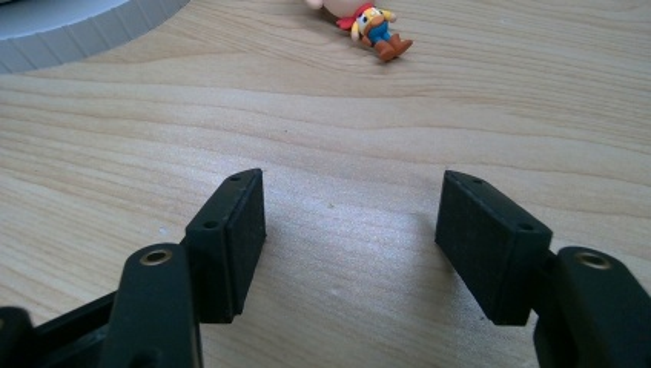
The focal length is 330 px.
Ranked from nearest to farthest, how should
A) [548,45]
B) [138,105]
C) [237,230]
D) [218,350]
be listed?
1. [237,230]
2. [218,350]
3. [138,105]
4. [548,45]

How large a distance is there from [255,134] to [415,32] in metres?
0.09

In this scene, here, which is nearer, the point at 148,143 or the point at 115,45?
the point at 148,143

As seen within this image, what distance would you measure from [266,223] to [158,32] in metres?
0.11

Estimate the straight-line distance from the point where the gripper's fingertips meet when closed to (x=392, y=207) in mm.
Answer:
14

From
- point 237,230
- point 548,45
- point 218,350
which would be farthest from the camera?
point 548,45

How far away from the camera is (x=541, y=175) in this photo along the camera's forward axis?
12.1 cm

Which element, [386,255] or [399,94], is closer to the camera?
[386,255]

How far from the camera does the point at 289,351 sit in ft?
0.30

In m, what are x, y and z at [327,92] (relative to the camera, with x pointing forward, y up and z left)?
(0.138, 0.038, -0.002)

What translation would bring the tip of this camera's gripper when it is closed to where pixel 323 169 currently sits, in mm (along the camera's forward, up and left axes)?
(8, 14, 9)

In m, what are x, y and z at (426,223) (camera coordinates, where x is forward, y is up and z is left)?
(0.111, -0.013, -0.034)

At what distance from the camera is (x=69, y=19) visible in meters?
0.14

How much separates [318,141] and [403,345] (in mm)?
74

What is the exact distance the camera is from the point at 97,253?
0.342 ft

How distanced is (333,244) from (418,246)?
0.089 ft

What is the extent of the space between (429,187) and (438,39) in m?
0.08

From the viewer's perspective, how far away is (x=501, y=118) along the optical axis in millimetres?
133

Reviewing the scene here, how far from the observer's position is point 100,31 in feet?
0.47

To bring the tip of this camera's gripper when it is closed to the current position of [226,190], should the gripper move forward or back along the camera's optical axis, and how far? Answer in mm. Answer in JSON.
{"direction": "back", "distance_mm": 31}

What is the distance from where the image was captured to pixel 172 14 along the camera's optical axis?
0.16 meters

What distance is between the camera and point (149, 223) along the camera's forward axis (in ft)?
0.36

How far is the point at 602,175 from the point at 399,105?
78 mm

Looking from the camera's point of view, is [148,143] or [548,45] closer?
[148,143]

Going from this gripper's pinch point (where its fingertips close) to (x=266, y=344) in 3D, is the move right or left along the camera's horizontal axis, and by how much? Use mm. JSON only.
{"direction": "left", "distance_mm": 25}

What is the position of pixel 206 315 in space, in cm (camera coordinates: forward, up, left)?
(7.1, -2.8, 2.5)

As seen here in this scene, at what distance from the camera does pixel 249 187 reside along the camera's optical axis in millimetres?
84
